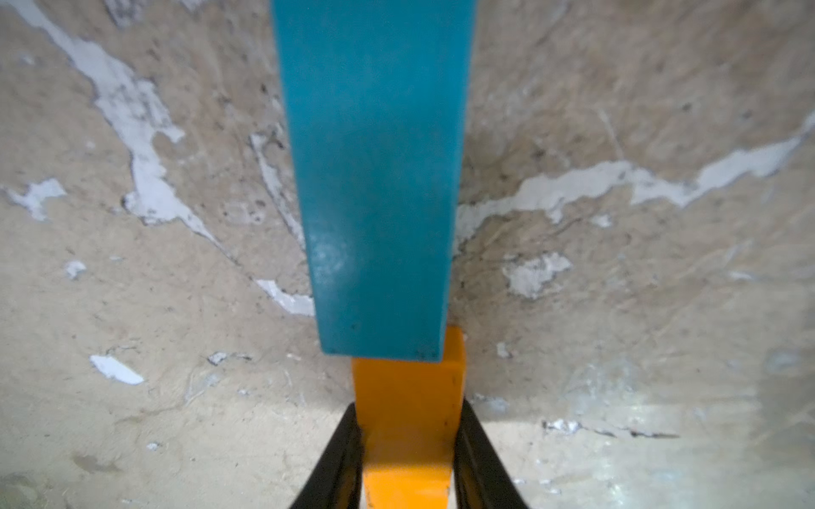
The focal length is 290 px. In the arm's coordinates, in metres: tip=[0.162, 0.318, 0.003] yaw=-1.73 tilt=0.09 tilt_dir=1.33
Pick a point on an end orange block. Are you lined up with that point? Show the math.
End orange block: at (408, 382)
Going straight down, the gripper lands at: (407, 416)
Gap right in the image ≈ 0.002 m
Gap up in the image ≈ 0.028 m
Image right, in the arm's axes = (cos(yaw), sin(yaw)) = (cos(-1.73), sin(-1.73)) = (-0.159, -0.987)
Image up, in the arm's axes = (-sin(yaw), cos(yaw)) = (0.987, -0.159)
Move = gap right * image right + gap up * image up = 0.002 * (-0.159, -0.987) + 0.028 * (0.987, -0.159) = (0.027, -0.006) m
Target = tip + move = (0.162, 0.318) + (0.027, -0.006) = (0.189, 0.312) m
Distance to move = sqrt(0.027^2 + (-0.006)^2) = 0.028 m
Lined up (within 0.02 m)? 0.028 >= 0.02, so no
